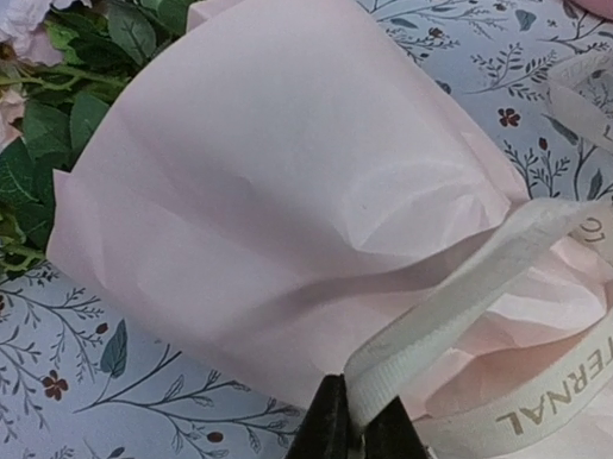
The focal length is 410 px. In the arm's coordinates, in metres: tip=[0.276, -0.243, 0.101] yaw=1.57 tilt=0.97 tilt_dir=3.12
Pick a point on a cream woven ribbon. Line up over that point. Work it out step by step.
Cream woven ribbon: pixel (514, 421)
Going straight down, the gripper lands at: (352, 393)
Gap right in the picture ≈ 0.052 m
Gap up in the picture ≈ -0.014 m
Picture right, in the arm's axes = (cos(yaw), sin(yaw)) = (cos(1.57), sin(1.57)) = (0.001, 1.000)
Picture up, in the arm's axes = (-sin(yaw), cos(yaw)) = (-1.000, 0.001)
Move = gap right × picture right + gap up × picture up = 0.052 × (0.001, 1.000) + (-0.014) × (-1.000, 0.001) = (0.014, 0.052) m
Goal = tip + move = (0.276, -0.243) + (0.014, 0.052) = (0.290, -0.191) m
Length of the move = √(0.014² + 0.052²) = 0.054 m
Lined up already (within 0.02 m)? 0.054 ≥ 0.02, so no
